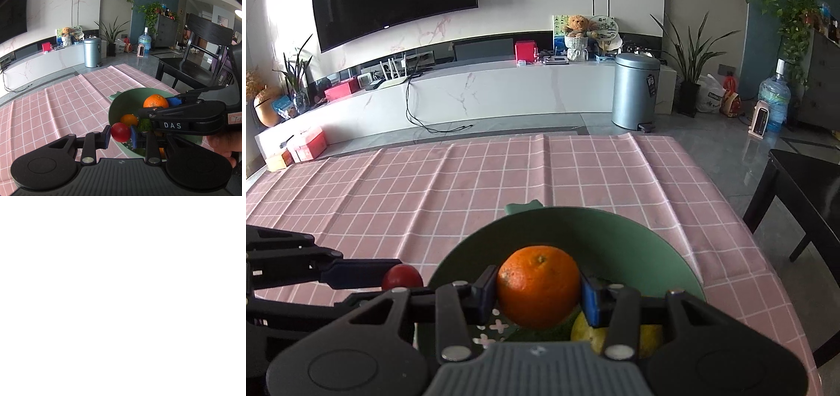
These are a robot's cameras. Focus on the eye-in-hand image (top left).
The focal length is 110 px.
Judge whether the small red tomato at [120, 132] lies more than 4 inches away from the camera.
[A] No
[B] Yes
[B]

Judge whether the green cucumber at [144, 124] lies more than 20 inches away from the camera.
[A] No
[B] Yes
[A]

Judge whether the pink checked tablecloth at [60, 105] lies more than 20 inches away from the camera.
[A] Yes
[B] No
[B]

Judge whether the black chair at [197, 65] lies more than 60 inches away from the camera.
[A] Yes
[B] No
[B]

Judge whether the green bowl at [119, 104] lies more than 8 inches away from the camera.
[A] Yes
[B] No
[A]

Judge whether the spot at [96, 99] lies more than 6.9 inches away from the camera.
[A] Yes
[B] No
[A]

